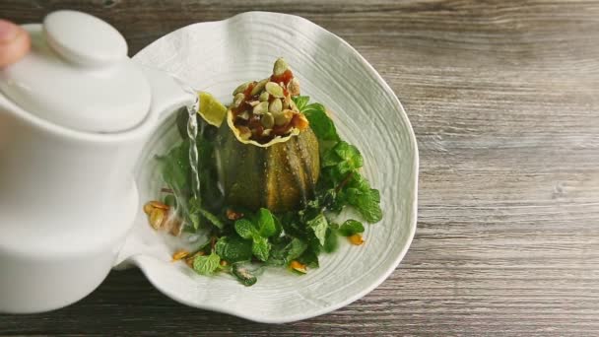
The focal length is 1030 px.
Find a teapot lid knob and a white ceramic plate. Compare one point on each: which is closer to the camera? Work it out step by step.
Teapot lid knob: at (84, 38), depth ≈ 59.6 cm
White ceramic plate: at (353, 121), depth ≈ 88.7 cm
Depths: 59.6 < 88.7
Closer: teapot lid knob
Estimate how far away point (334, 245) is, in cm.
80.8
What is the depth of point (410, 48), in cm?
102.5
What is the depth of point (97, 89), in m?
0.61
